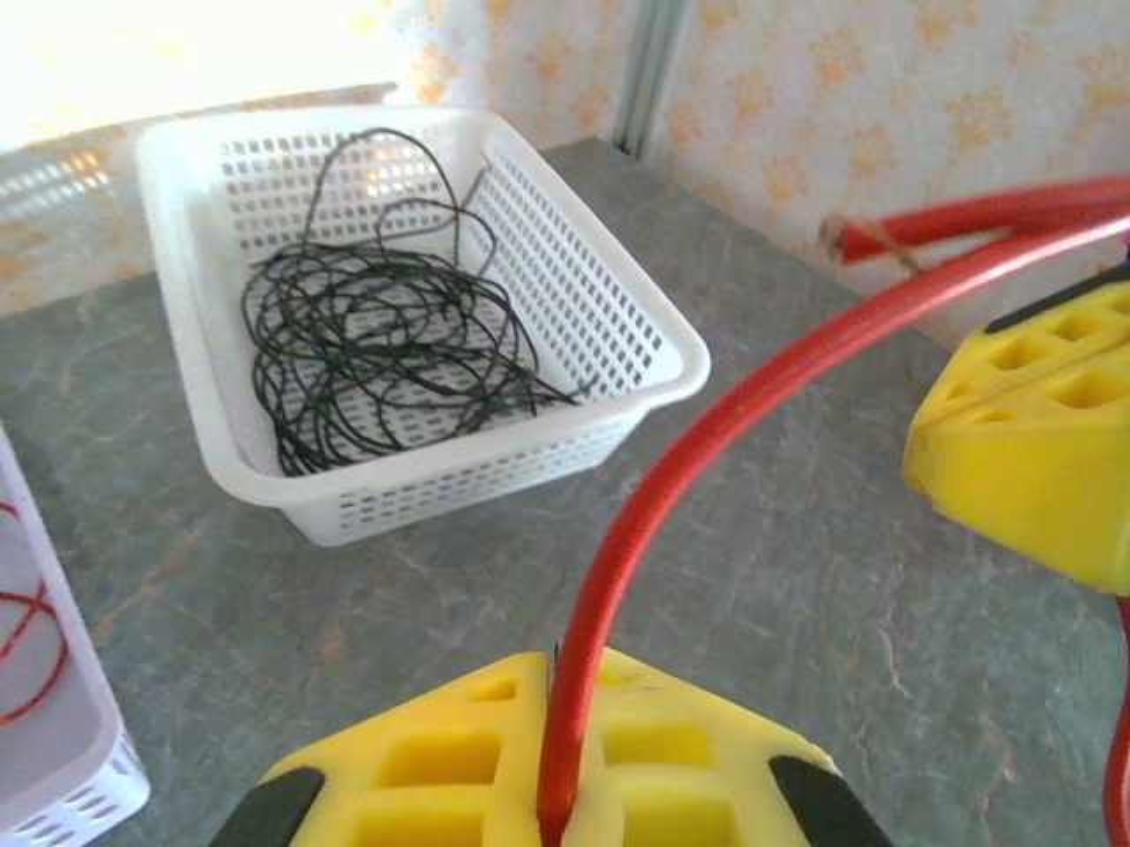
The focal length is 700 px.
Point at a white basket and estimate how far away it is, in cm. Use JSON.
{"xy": [230, 177], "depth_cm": 50.3}
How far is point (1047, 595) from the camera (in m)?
0.446
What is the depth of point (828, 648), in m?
0.396
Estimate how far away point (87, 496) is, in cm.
38.8
